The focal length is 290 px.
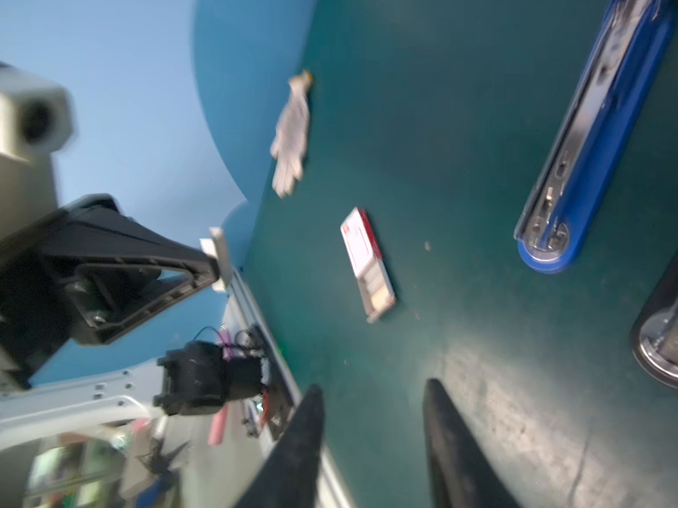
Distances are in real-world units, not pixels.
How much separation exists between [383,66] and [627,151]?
0.30 m

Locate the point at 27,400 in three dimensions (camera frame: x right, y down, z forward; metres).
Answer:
(-0.336, 0.147, 0.374)

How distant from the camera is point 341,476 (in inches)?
13.68

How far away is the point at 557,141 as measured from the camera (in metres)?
0.16

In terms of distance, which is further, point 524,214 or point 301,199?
point 301,199

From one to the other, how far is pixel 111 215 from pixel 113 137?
534 mm

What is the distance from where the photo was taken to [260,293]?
63.4 centimetres

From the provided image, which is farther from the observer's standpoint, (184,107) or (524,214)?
(184,107)

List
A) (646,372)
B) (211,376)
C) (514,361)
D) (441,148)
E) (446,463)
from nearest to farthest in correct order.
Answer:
(446,463) < (646,372) < (514,361) < (441,148) < (211,376)

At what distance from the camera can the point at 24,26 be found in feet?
1.59

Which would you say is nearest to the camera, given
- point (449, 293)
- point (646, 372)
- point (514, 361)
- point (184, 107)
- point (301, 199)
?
point (646, 372)

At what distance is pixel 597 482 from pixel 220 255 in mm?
243

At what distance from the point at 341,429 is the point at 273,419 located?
0.17 metres

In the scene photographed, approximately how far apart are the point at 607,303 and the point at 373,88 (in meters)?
0.34

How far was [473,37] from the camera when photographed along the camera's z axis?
0.828ft

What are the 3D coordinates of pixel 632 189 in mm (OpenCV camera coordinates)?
(172, -35, 152)

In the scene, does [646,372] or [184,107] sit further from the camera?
[184,107]

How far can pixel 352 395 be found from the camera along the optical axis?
0.35 m

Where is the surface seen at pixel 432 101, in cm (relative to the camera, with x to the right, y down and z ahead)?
(9.9, -15.0, 28.8)

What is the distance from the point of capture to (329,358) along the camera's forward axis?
15.49 inches

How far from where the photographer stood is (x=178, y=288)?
0.17m

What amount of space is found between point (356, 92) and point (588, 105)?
1.057 ft

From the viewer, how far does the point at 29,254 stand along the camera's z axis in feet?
0.51
